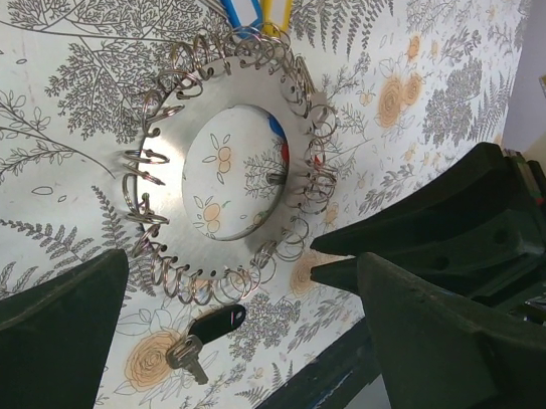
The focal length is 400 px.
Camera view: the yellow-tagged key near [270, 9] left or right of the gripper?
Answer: right
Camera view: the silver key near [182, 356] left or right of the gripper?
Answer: left
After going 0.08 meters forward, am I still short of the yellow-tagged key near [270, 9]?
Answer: yes
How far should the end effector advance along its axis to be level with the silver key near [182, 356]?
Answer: 1.0 centimeters
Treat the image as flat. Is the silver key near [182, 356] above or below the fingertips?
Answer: below
